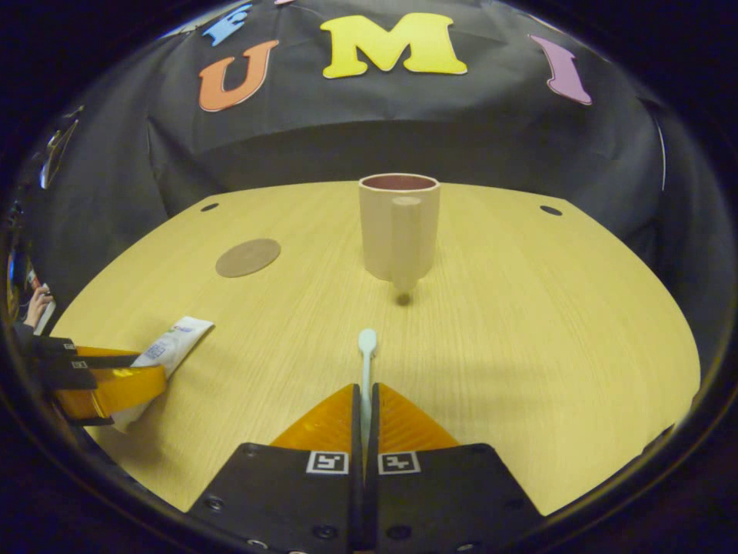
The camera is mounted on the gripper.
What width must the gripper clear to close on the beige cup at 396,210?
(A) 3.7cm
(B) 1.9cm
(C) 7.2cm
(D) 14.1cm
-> C
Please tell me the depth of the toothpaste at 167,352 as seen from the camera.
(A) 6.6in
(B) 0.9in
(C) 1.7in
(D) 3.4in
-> A
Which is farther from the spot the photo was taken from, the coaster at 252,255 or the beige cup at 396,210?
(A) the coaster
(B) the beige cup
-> A
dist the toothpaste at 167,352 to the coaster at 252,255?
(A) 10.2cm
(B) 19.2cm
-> B
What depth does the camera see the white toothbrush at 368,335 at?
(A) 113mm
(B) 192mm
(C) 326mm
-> B
